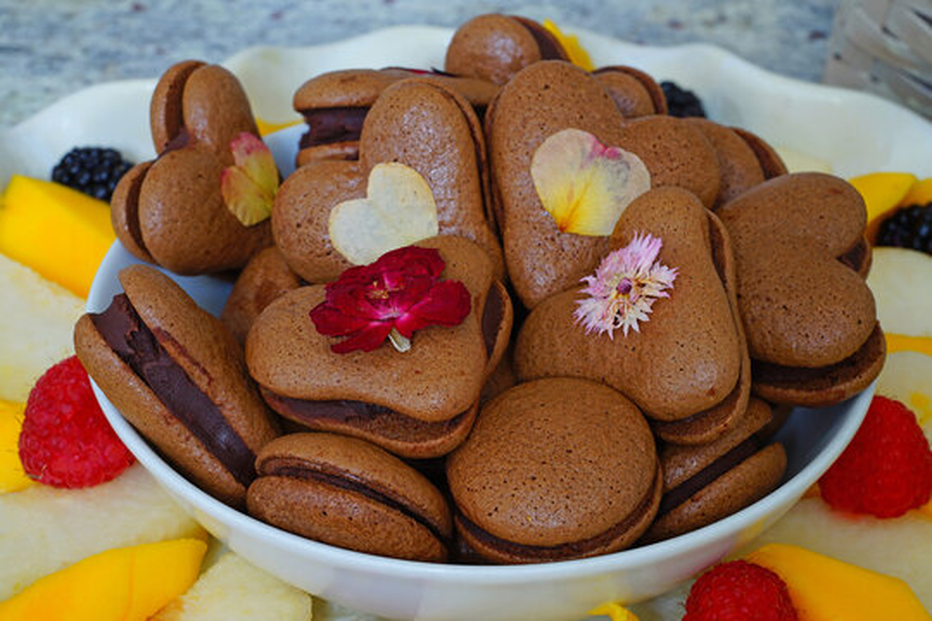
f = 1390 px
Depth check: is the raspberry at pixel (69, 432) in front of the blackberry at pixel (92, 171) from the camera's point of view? yes
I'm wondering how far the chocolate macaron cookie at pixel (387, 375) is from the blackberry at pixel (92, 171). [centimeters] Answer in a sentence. The direct distance between the blackberry at pixel (92, 171) and the chocolate macaron cookie at pixel (387, 375) works out to 15.9 centimeters.
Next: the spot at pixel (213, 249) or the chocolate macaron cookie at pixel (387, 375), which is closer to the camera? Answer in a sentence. Of the two, the spot at pixel (213, 249) and the chocolate macaron cookie at pixel (387, 375), the one nearest the camera is the chocolate macaron cookie at pixel (387, 375).
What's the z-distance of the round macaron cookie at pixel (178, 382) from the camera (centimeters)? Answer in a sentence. The z-distance from the camera to the round macaron cookie at pixel (178, 382) is 25.6 centimeters.
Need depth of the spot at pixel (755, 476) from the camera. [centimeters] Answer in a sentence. Looking through the camera, the spot at pixel (755, 476) is about 25.6 centimeters away.
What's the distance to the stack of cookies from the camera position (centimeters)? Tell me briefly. The depth of the stack of cookies is 26.2 centimeters.
